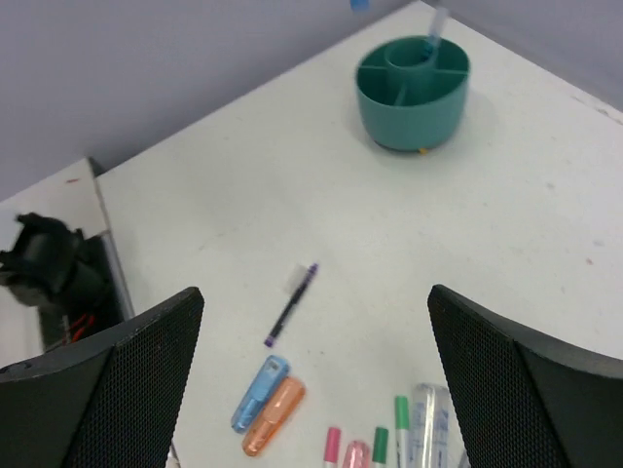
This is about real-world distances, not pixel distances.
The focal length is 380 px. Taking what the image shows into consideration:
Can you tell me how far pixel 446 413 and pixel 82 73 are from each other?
690 millimetres

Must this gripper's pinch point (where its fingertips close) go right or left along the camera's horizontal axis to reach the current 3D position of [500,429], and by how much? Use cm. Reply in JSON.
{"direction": "right", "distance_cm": 4.5}

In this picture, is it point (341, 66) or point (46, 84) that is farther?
point (341, 66)

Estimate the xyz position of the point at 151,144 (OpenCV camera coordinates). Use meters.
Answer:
(-0.322, -0.182, 0.730)

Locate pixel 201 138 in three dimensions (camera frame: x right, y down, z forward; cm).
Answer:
(-20.5, -17.4, 66.1)

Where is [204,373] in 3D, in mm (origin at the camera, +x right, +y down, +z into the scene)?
(-133, 155, 442)

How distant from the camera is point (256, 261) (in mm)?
509

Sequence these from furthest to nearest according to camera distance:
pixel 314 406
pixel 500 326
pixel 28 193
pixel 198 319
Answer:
pixel 28 193 > pixel 314 406 > pixel 198 319 > pixel 500 326

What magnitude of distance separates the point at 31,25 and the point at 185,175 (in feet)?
0.918

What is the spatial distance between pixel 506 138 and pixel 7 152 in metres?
0.775

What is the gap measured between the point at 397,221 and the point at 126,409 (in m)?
0.437

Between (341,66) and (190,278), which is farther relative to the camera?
(341,66)

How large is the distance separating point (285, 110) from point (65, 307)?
44.1 centimetres

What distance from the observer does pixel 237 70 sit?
0.711 meters

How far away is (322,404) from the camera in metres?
0.400

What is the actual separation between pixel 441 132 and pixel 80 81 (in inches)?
21.96

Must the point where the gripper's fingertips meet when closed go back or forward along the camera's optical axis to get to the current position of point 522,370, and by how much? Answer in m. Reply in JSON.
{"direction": "back", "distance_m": 0.068}

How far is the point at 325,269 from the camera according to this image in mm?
482

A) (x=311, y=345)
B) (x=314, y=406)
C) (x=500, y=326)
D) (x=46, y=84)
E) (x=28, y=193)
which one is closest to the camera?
(x=500, y=326)

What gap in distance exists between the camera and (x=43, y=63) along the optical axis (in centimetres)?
55.8

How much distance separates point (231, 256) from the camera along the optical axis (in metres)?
0.521

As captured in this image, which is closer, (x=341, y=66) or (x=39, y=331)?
(x=39, y=331)

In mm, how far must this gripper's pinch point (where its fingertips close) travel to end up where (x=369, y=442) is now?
291

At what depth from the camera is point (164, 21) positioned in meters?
0.596

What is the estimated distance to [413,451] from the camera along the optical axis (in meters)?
0.354

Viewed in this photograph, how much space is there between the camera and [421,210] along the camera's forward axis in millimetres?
498

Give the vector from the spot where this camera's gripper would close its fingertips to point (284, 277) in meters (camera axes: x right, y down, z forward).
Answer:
(-0.042, 0.030, 0.338)
